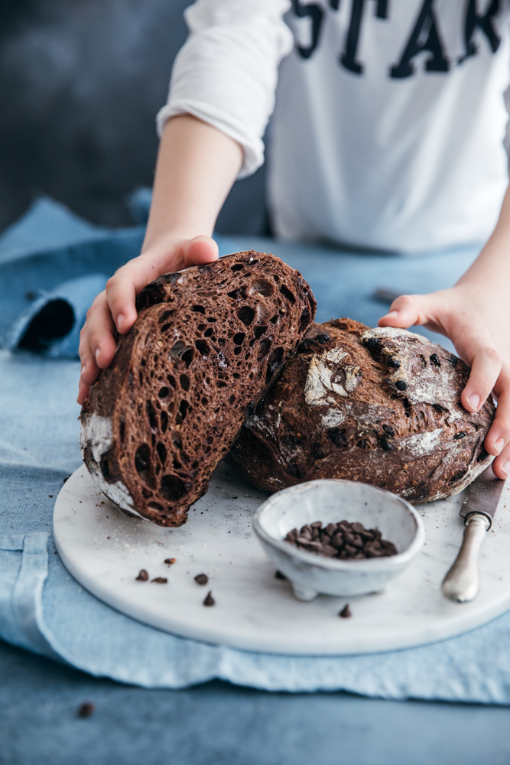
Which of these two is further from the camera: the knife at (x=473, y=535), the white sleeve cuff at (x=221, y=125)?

white sleeve cuff

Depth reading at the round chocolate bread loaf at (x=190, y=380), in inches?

21.2

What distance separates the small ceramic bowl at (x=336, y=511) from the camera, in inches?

20.4

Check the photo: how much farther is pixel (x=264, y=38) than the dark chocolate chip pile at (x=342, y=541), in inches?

11.0

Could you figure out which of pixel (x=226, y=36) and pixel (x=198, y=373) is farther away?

pixel (x=226, y=36)

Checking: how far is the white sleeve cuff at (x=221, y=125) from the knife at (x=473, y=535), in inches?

14.6

